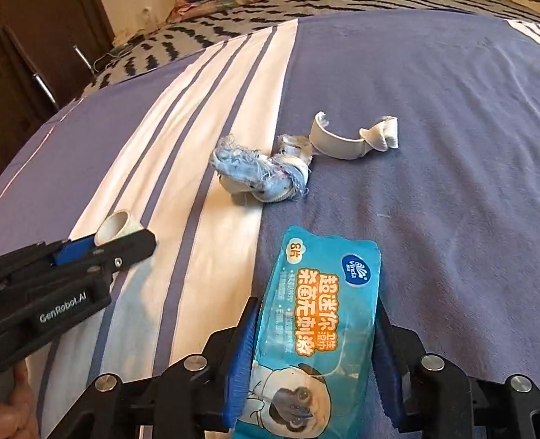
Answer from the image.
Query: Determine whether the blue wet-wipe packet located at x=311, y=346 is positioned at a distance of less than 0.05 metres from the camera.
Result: no
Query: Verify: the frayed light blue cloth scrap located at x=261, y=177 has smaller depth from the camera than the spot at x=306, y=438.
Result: no
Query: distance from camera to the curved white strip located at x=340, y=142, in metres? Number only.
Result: 0.184
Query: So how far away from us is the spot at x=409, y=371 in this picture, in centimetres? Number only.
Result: 7.0
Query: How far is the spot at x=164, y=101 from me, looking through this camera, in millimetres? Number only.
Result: 396
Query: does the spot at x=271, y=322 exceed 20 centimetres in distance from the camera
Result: no
